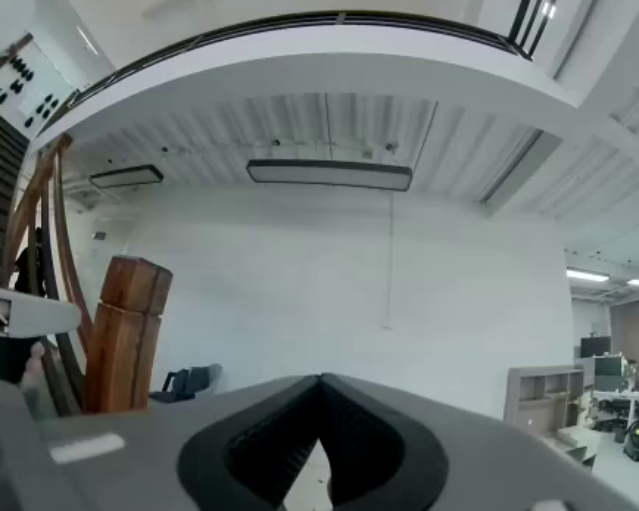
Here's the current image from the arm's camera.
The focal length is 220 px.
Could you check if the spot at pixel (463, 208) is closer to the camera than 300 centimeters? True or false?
True
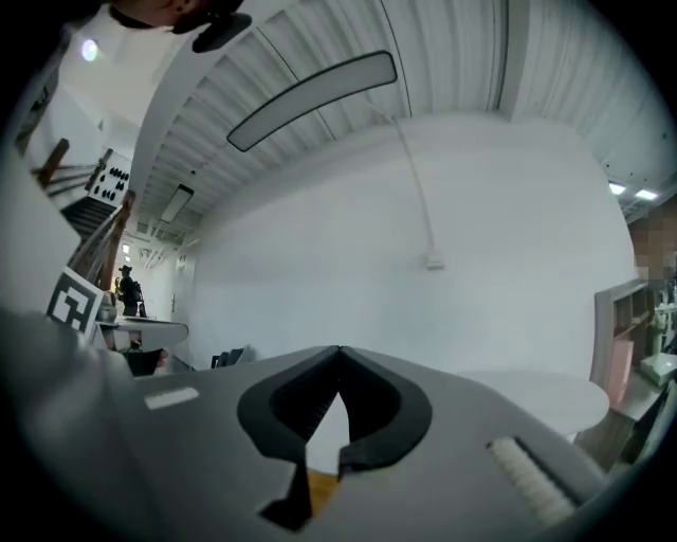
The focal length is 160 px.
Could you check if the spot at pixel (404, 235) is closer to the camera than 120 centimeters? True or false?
True
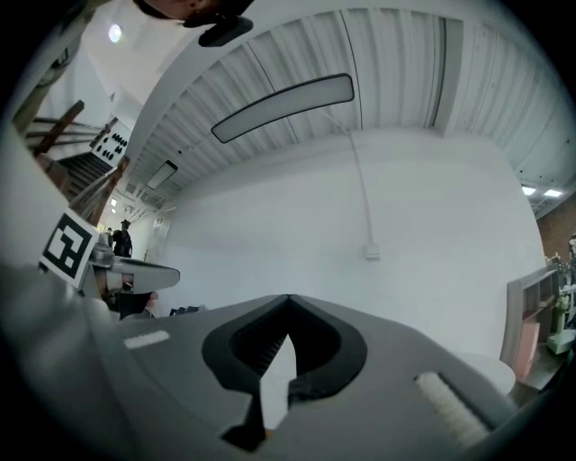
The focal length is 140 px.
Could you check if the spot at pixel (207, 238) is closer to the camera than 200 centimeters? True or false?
True
